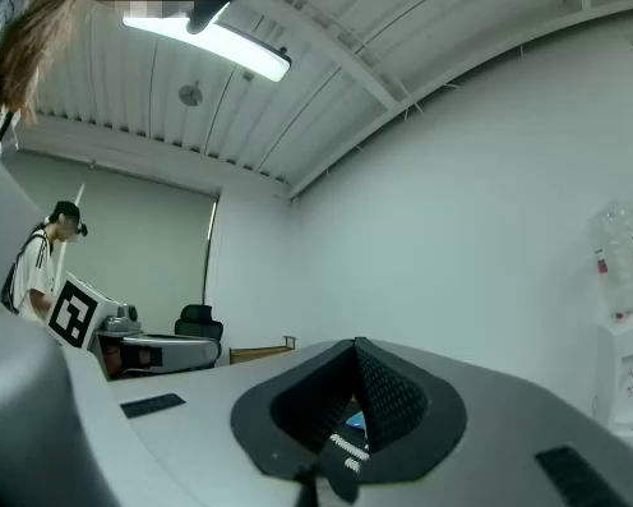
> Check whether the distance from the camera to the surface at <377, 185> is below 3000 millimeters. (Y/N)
Y
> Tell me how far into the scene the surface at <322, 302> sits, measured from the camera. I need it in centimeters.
Approx. 200.3 centimeters
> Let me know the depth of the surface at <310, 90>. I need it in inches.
Approx. 54.2 inches
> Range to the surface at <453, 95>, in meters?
Approx. 1.032 meters
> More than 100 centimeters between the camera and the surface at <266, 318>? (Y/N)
Y
